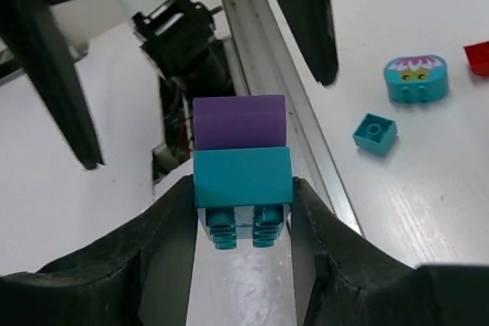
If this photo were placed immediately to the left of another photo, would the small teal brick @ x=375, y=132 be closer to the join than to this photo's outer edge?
yes
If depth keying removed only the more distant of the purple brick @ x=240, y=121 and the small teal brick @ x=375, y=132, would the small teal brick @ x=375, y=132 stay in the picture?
no
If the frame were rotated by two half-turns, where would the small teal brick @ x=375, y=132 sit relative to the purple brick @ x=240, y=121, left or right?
right
